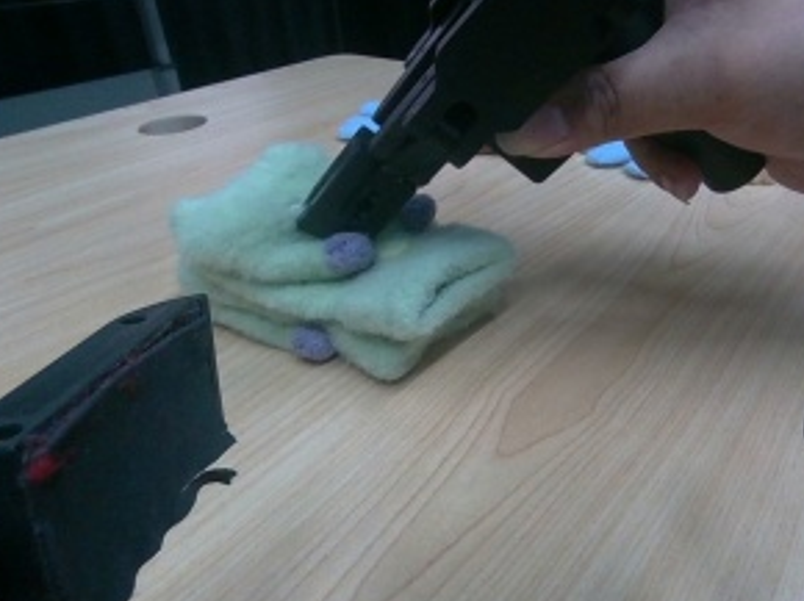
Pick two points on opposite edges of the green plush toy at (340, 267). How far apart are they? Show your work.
Physical size: about 10.9 cm
Edges: (187, 199), (466, 324)
Size in the image = sqrt((466 - 187)^2 + (324 - 199)^2) = 306 px
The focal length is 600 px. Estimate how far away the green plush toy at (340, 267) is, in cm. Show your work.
Depth = focal length * physical size / size in the image = 600 * 10.9 / 306 = 21.4 cm
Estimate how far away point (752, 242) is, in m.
0.27
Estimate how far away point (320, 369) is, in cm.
20.7
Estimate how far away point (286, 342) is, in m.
0.21
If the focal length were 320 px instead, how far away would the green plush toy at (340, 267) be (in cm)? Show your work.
Depth = focal length * physical size / size in the image = 320 * 10.9 / 306 = 11.4 cm
